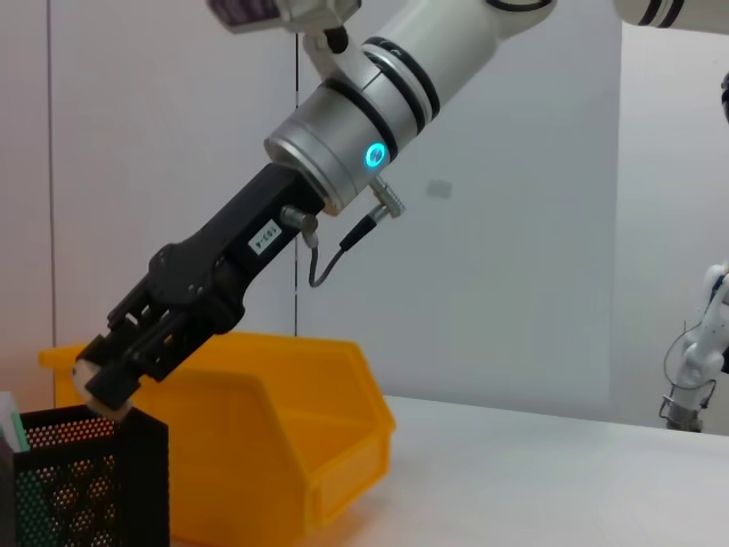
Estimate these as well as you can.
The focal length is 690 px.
the spot at (211, 392) z distance from camera (inches) ... 17
depth to the spot at (690, 374) (inches) ... 74
the spot at (635, 386) range from camera (inches) ... 90
camera-to-spot at (63, 525) distance (inches) ... 12
Distance (the spot at (195, 466), the spot at (63, 525)) (inches) ... 5
camera range to the spot at (144, 72) (inches) ... 26
